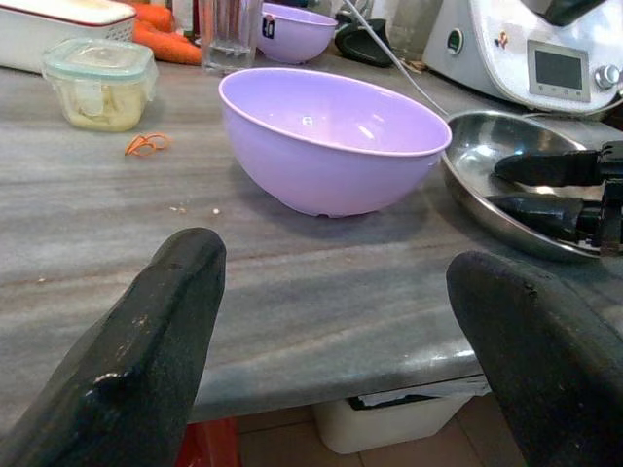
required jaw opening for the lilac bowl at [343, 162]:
118 mm
